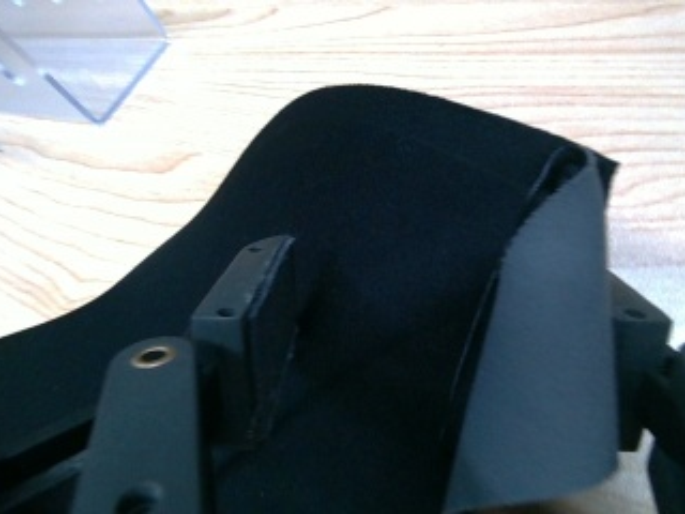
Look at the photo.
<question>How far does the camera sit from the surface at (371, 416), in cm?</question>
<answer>The surface at (371, 416) sits about 9.3 centimetres away.</answer>
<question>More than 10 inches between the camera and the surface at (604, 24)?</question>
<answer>no</answer>
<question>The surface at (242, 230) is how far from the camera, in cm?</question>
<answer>Estimated at 14.9 centimetres.</answer>
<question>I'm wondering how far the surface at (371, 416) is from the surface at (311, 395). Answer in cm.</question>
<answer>approx 1.4 centimetres</answer>
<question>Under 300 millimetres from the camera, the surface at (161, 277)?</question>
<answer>yes</answer>
